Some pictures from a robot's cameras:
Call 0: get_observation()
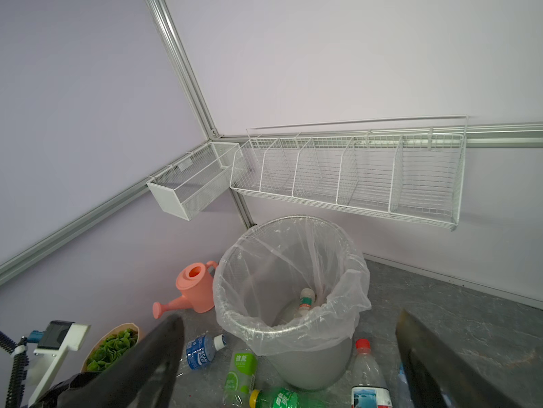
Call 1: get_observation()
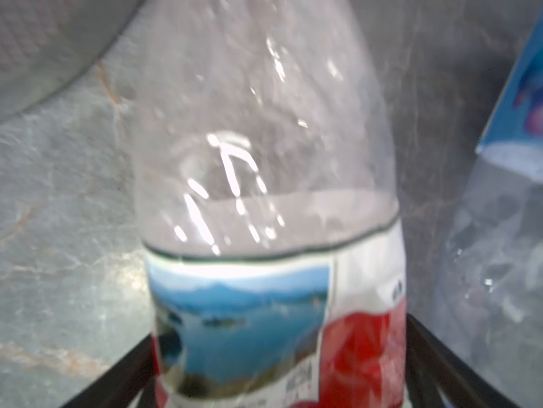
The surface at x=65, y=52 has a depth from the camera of 7.6 cm.
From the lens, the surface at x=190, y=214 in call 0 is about 66.0 cm away.
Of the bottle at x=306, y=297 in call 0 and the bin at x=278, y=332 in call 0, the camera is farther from the bottle.
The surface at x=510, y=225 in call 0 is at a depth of 45.5 cm.
